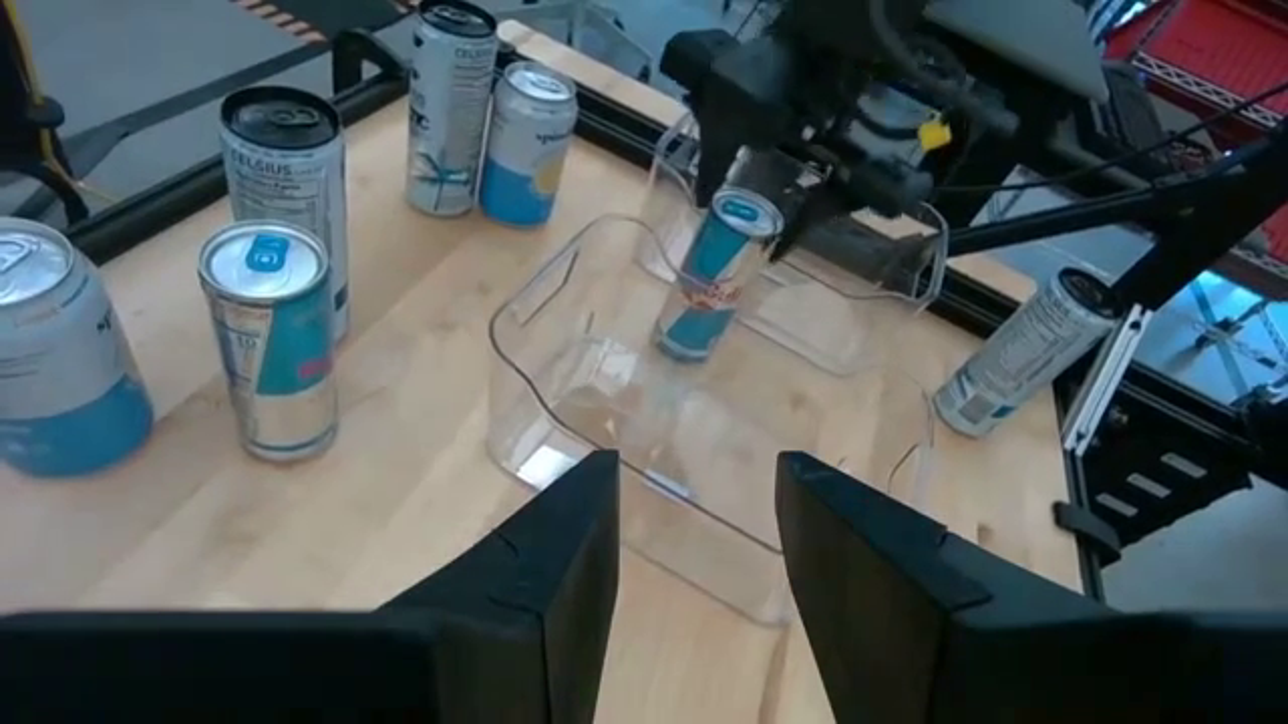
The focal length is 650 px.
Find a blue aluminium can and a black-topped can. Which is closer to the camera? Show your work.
Blue aluminium can: at (739, 230), depth ≈ 44.6 cm
Black-topped can: at (278, 137), depth ≈ 31.6 cm
Depths: 31.6 < 44.6
Answer: black-topped can
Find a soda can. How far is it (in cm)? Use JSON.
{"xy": [73, 395], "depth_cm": 29.3}
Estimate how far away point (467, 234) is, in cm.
54.8
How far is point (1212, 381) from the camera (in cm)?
299.8
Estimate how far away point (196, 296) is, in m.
0.42
